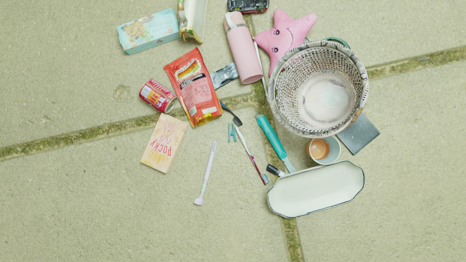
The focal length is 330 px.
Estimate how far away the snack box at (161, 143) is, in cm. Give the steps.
Endpoints: (175, 118), (153, 168)
Physical span ≈ 15.9 cm
Span in the image = √((175 − 153)² + (168 − 118)²) = 55 px
Depth = focal length × physical span / span in the image = 330 × 15.9 / 55 = 95.4 cm
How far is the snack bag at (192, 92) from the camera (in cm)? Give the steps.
Endpoints: (180, 56), (211, 120)
Physical span ≈ 20.2 cm
Span in the image = √((211 − 180)² + (120 − 56)²) = 71 px
Depth = focal length × physical span / span in the image = 330 × 20.2 / 71 = 93.9 cm
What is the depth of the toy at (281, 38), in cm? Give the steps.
Endpoints: (316, 15), (268, 76)
Physical span ≈ 21.6 cm
Span in the image = √((316 − 268)² + (76 − 15)²) = 78 px
Depth = focal length × physical span / span in the image = 330 × 21.6 / 78 = 91.4 cm
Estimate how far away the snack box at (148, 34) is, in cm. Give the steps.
Endpoints: (119, 42), (177, 22)
Physical span ≈ 17.8 cm
Span in the image = √((177 − 119)² + (42 − 22)²) = 61 px
Depth = focal length × physical span / span in the image = 330 × 17.8 / 61 = 96.3 cm
